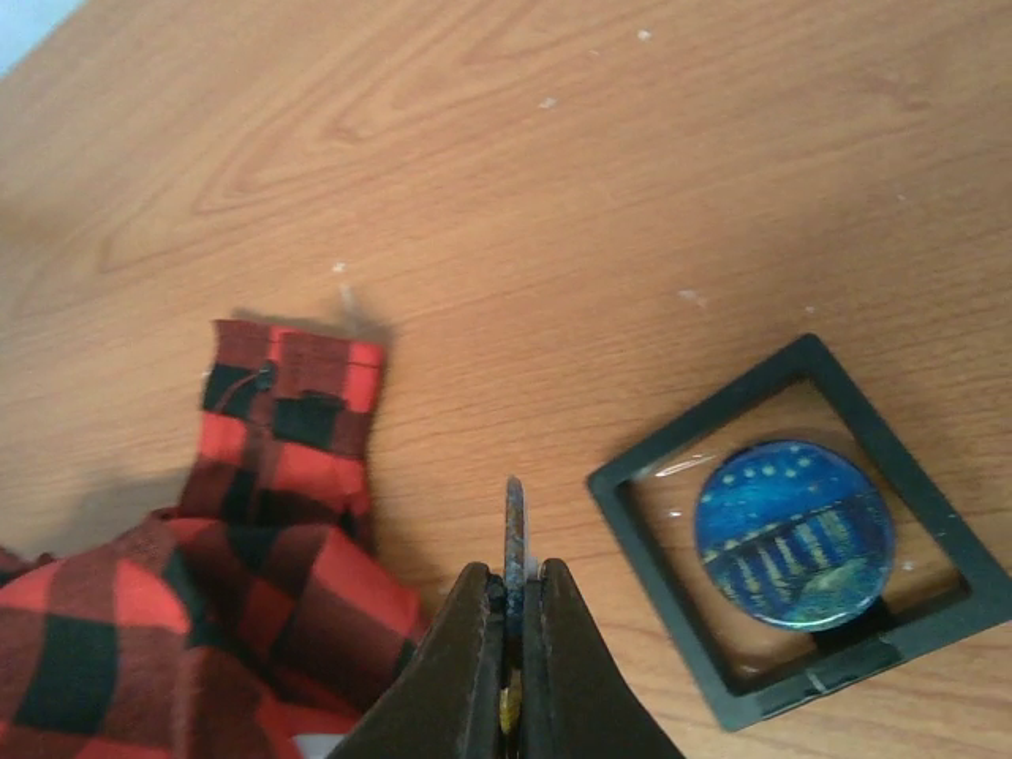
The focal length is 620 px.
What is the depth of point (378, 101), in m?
0.247
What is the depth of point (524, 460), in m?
0.190
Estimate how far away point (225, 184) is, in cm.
29.7
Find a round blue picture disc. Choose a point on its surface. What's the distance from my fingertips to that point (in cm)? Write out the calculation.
Where the fingertips would meet: at (515, 587), depth: about 9.6 cm
Round blue picture disc: at (791, 535), depth: about 14.2 cm
Ahead = object depth - fingertip depth = 14.2 - 9.6 = 4.6 cm
Right of the fingertips: about 6.4 cm
Down from the fingertips: about 0.4 cm
Straight-line distance = sqrt(ahead^2 + right^2 + down^2) = sqrt(4.6^2 + 6.4^2 + 0.4^2) = 7.9 cm
